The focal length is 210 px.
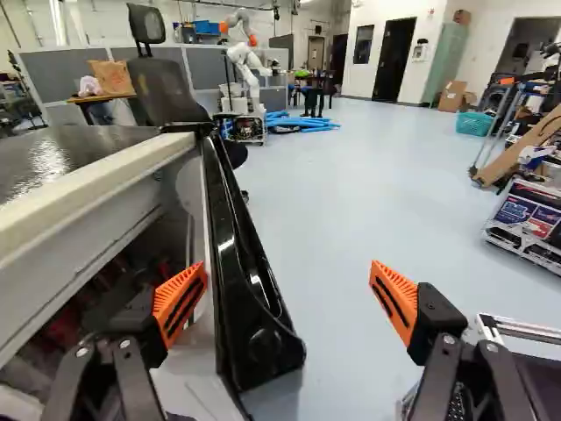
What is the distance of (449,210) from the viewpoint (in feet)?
5.477

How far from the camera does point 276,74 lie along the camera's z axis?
2.795 m

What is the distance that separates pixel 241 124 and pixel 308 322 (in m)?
2.920

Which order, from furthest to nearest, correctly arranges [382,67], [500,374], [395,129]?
[382,67], [395,129], [500,374]

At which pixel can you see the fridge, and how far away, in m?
(96,189), 0.235 m

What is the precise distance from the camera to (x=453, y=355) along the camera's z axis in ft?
0.316

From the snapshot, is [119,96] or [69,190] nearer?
[69,190]

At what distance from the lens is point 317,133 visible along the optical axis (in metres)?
3.620

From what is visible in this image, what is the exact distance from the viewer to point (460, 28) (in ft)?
15.205

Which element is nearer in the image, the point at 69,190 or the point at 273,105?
the point at 69,190

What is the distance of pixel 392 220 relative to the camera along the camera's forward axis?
156.8 centimetres

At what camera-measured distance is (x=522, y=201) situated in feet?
3.647

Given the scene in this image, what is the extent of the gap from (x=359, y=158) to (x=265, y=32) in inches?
264.37

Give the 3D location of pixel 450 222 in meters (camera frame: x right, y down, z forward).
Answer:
(1.192, 0.021, 1.536)

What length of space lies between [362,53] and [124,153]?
8.149 m

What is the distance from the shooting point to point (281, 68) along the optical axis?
2.864m

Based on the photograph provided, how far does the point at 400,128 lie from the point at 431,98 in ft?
9.503

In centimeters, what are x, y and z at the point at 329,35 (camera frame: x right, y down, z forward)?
(138.8, -640.8, 716.5)
